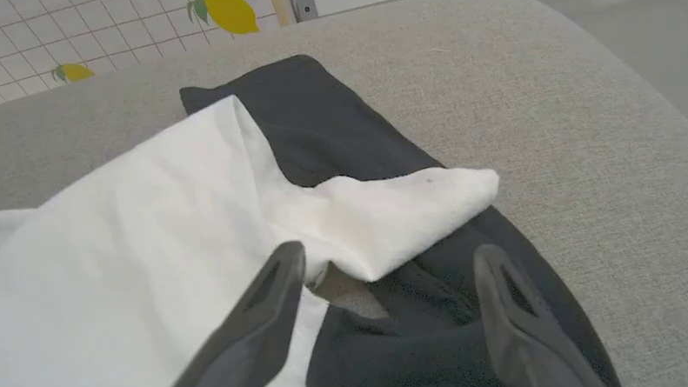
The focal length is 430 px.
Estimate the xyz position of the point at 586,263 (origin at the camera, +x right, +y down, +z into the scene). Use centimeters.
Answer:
(10.5, 3.1, 17.8)

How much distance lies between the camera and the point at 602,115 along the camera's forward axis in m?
0.24

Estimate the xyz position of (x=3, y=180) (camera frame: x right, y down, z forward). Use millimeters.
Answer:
(-221, -8, 288)

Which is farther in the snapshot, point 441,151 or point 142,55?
point 142,55

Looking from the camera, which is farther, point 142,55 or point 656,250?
point 142,55

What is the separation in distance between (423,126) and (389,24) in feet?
0.47

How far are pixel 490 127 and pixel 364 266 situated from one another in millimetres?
125

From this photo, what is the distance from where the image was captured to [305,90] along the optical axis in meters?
0.29

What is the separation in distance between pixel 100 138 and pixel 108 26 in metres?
0.62

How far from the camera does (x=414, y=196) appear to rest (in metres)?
0.18

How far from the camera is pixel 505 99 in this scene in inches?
10.50

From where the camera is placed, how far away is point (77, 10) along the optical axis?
775mm

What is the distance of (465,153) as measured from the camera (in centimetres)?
23.7

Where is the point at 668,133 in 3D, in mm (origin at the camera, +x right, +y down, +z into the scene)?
(179, -33, 224)

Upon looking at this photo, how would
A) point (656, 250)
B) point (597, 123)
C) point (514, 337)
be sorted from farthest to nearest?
1. point (597, 123)
2. point (656, 250)
3. point (514, 337)

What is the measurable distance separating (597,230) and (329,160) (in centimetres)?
13.6

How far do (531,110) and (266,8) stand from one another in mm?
667

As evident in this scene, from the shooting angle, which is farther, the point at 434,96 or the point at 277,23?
the point at 277,23

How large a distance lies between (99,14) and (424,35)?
689 mm

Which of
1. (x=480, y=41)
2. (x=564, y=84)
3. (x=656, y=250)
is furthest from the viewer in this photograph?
(x=480, y=41)

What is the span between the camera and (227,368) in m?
0.07

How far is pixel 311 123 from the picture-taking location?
262 millimetres

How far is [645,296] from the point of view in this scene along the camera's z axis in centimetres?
16.3
